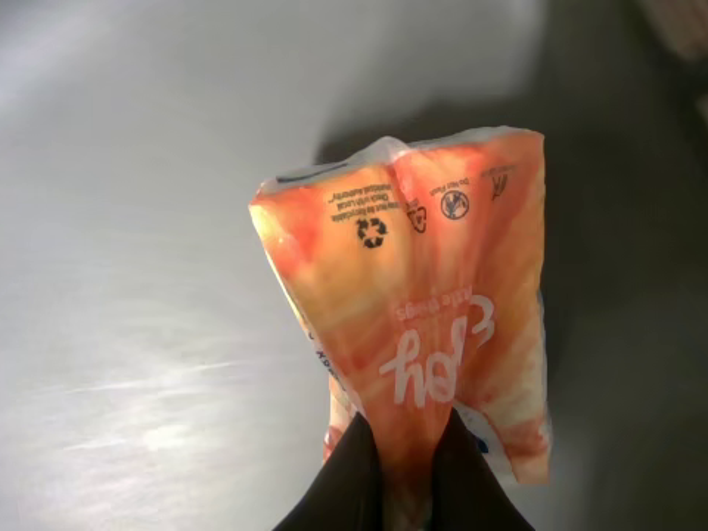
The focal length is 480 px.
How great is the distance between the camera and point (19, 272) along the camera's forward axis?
11.6 cm

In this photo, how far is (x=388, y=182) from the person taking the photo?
76mm

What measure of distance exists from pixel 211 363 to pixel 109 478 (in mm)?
40

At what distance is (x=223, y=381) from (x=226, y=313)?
1.7cm

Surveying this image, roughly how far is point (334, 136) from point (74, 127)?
5.6 cm

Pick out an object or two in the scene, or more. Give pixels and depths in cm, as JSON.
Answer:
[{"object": "orange packet", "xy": [424, 280], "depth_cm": 7.6}]

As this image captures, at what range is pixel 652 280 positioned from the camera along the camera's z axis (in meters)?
0.112

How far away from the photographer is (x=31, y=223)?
0.114m

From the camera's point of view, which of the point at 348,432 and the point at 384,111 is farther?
the point at 384,111

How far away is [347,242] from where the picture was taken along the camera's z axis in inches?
2.95

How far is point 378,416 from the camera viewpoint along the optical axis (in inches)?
2.97

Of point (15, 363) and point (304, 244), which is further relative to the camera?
point (15, 363)

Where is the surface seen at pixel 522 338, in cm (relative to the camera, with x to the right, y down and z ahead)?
(3.3, 1.4, 9.1)

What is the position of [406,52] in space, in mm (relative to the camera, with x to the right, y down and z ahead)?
(12, -47, 104)

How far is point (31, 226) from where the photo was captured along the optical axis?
11.4 centimetres

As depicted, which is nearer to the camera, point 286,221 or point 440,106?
point 286,221

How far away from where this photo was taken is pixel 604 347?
0.376 feet

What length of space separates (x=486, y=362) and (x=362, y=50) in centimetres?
7.1
